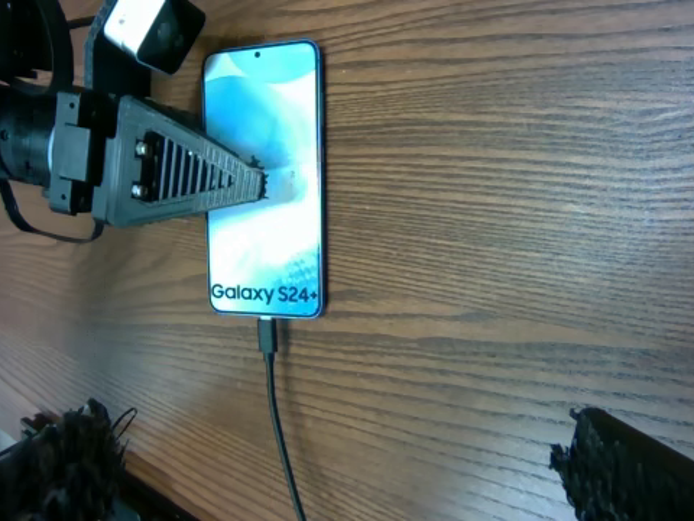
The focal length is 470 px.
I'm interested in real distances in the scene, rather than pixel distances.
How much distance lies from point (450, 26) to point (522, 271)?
12.1 cm

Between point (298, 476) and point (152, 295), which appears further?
point (152, 295)

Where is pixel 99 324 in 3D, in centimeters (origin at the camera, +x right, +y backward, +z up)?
(-23.1, -43.8, -6.0)

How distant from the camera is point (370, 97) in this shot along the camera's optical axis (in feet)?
0.820

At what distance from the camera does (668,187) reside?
0.579 ft

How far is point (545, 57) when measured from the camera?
19.8 centimetres

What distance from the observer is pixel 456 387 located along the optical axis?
0.767ft

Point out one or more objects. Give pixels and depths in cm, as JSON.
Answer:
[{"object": "charger", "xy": [268, 336], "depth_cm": 29.4}]

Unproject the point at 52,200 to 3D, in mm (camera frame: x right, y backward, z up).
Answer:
(-148, -237, 30)

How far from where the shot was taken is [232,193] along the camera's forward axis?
246 mm

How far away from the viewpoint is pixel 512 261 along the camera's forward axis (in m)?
0.213

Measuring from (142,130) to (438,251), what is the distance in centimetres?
16.4

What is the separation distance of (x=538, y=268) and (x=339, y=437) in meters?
0.154

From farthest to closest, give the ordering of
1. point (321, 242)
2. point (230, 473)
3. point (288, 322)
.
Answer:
point (230, 473), point (288, 322), point (321, 242)

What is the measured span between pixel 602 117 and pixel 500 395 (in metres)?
0.130

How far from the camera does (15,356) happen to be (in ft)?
1.849

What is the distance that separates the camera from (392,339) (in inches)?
9.96

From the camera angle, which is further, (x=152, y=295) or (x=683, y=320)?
(x=152, y=295)
